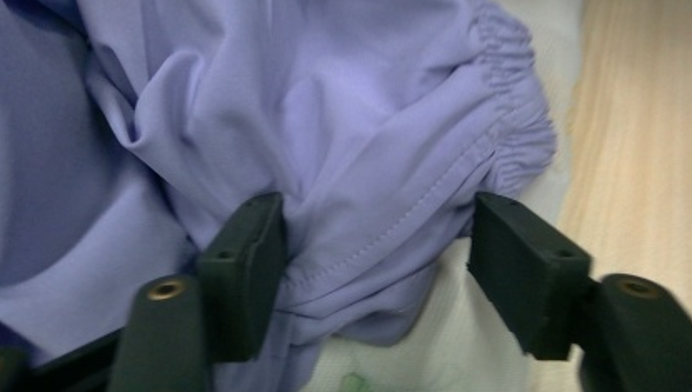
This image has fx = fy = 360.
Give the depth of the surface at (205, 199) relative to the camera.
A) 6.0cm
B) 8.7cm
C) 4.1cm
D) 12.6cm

B

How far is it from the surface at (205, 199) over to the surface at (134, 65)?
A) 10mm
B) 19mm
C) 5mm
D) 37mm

D

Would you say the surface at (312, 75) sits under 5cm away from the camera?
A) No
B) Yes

A

